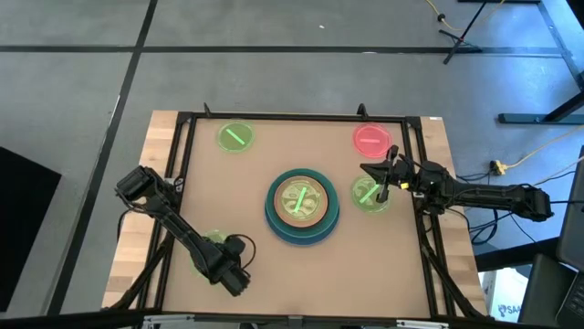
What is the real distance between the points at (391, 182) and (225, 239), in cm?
52.5
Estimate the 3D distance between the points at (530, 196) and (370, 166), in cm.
44.3
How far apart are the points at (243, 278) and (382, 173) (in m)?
0.50
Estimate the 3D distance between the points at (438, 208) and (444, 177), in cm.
16.7
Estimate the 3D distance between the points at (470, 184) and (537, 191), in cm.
17.4
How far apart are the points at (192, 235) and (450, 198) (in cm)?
72.8
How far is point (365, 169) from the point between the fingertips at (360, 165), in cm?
1.8
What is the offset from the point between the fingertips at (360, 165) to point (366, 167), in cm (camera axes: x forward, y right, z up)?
-1.0, 1.4, -0.6
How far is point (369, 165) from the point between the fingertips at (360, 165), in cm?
2.5
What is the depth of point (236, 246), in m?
0.87
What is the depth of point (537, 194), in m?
0.81
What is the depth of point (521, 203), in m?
0.78
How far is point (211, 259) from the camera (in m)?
0.70
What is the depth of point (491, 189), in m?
0.81
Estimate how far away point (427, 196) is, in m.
0.94
